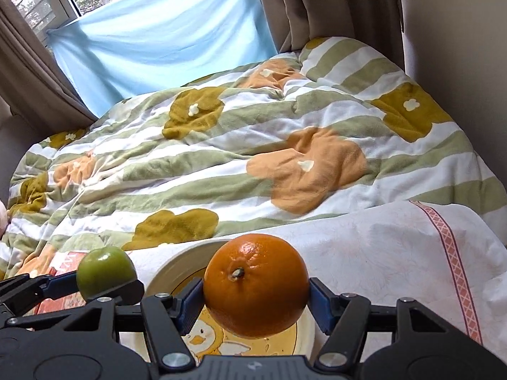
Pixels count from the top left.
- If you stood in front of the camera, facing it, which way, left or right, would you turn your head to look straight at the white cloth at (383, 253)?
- Left.
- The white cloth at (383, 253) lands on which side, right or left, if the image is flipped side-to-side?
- Left.
